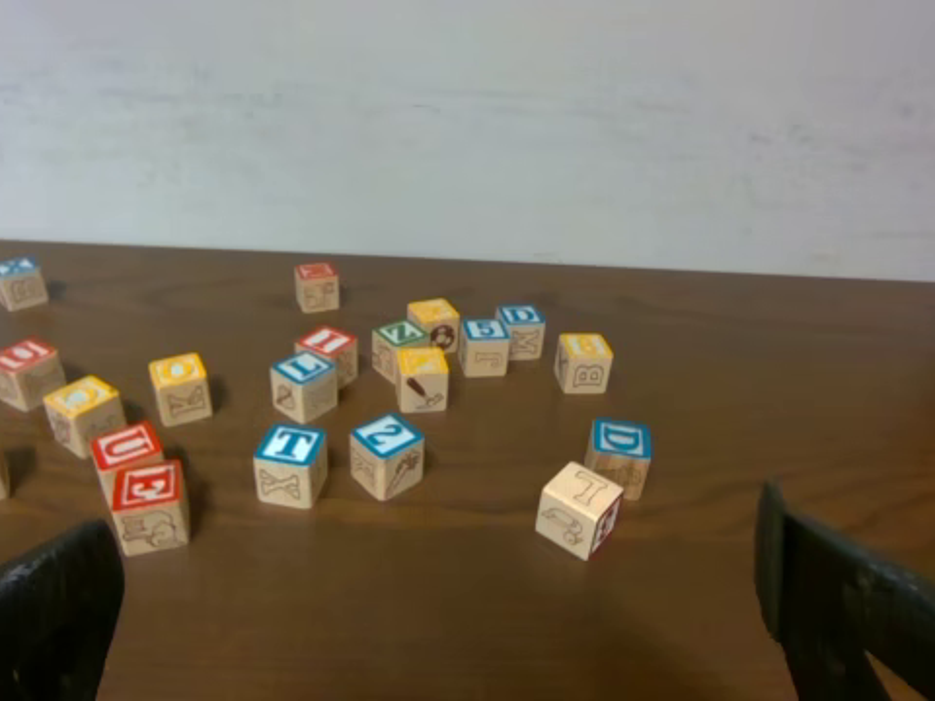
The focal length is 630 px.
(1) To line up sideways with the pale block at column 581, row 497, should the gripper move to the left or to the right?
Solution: Right.
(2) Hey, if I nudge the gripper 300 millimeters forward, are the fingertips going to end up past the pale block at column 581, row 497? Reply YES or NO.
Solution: YES.
